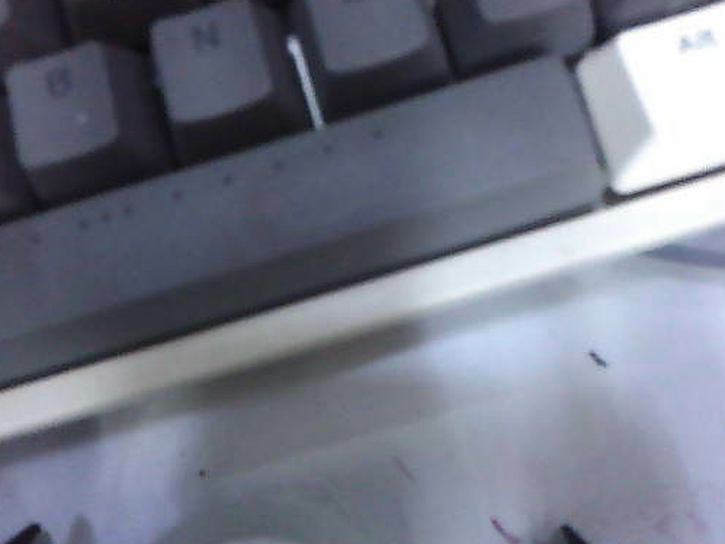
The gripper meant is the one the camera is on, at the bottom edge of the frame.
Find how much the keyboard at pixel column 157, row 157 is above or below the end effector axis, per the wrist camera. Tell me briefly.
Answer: 5.1 centimetres up relative to the gripper axis.
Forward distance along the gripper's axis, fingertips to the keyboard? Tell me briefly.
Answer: 1.6 centimetres forward.
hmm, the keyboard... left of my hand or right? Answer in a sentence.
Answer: The answer is left.
